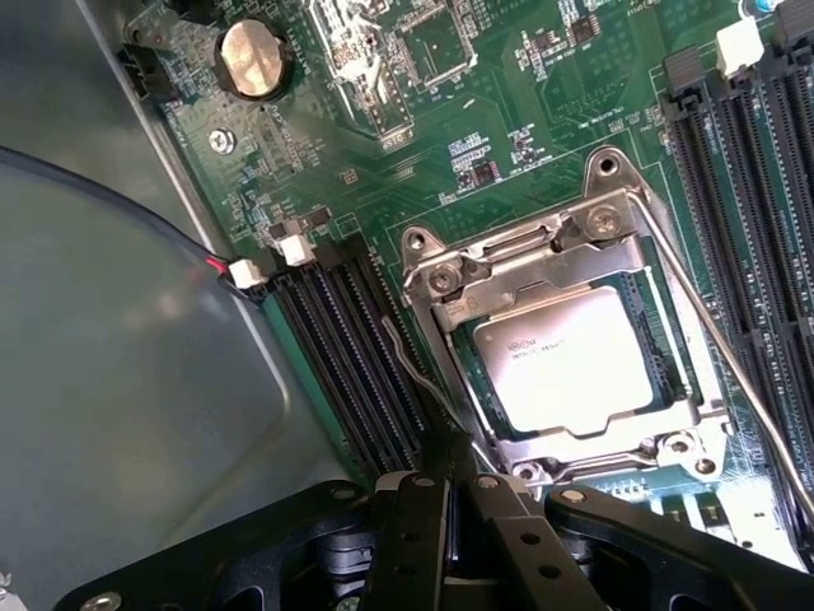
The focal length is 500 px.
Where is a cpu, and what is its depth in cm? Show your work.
Pixel: (565, 362)
Endpoints: (497, 394), (637, 343)
Apparent size = √((637 − 497)² + (394 − 343)²) = 149 px
Actual size ≈ 4.3 cm
Distance from the camera = focal length × actual size ÷ apparent size = 500 × 4.3 ÷ 149 = 14.4 cm
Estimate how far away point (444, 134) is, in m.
0.140
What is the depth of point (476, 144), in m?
0.138
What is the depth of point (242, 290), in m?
0.163
